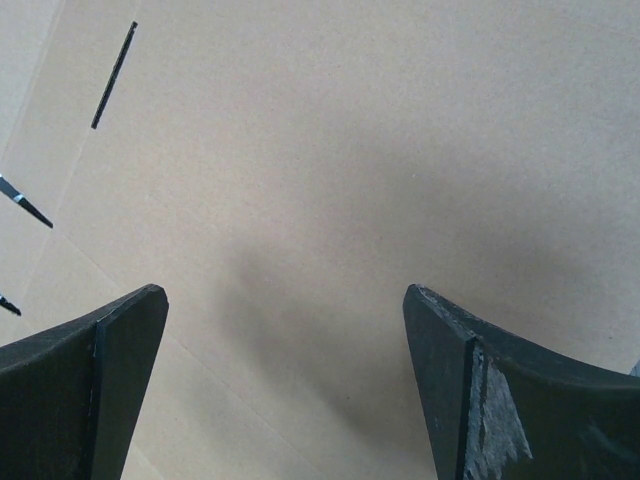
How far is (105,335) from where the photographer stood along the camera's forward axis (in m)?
0.102

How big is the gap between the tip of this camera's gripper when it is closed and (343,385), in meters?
0.045

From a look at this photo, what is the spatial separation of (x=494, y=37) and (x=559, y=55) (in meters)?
0.021

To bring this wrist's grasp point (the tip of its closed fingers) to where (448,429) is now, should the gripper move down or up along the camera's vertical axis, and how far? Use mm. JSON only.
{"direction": "down", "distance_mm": 28}

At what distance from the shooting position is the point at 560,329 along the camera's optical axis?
13.6 cm

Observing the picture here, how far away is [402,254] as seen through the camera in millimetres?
157

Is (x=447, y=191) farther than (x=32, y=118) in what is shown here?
No

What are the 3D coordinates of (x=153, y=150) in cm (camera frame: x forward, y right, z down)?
(20.9, -8.1, -4.4)

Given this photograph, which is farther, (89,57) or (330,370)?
(89,57)

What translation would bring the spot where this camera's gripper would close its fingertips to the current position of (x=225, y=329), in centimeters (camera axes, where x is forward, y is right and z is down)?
(3.9, -2.8, 2.0)

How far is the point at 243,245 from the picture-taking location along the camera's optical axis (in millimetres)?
185

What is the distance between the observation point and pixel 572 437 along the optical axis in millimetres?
60

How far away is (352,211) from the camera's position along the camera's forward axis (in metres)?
0.165

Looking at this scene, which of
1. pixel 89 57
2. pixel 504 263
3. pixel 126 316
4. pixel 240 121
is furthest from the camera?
pixel 89 57

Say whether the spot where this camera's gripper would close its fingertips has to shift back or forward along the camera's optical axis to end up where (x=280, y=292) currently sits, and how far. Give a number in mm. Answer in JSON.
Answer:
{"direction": "forward", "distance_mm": 28}

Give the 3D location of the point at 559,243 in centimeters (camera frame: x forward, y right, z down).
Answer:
(13.7, 7.4, 0.1)

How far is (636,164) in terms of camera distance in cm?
12.9

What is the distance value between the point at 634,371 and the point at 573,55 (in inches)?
3.82

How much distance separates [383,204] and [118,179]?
14.0 cm

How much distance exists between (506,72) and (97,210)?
0.656 ft

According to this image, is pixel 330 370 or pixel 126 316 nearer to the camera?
pixel 126 316

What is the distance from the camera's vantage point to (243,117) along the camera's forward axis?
0.615 ft

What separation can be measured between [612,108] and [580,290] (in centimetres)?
5.6

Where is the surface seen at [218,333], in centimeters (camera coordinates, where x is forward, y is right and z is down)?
(18.9, -4.5, 4.1)

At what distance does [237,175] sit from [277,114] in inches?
1.22

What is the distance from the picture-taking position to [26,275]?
0.815 feet

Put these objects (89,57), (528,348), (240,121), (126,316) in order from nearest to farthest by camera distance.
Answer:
1. (528,348)
2. (126,316)
3. (240,121)
4. (89,57)
